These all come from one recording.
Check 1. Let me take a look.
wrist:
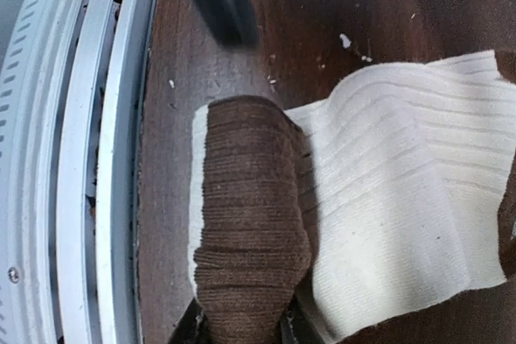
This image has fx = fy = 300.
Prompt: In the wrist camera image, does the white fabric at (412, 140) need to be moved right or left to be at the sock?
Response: left

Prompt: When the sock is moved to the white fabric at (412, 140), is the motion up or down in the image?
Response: up

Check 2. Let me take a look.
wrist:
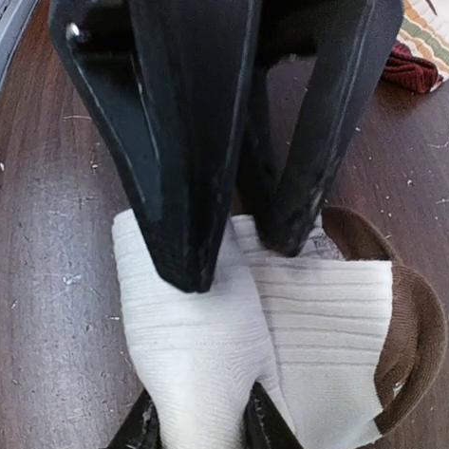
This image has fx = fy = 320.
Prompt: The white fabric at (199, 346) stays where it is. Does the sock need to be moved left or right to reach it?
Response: left

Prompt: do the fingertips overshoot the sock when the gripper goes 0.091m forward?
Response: No

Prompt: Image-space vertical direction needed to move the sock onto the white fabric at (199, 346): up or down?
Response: down

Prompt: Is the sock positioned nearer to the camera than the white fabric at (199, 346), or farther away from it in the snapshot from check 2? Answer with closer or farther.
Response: farther

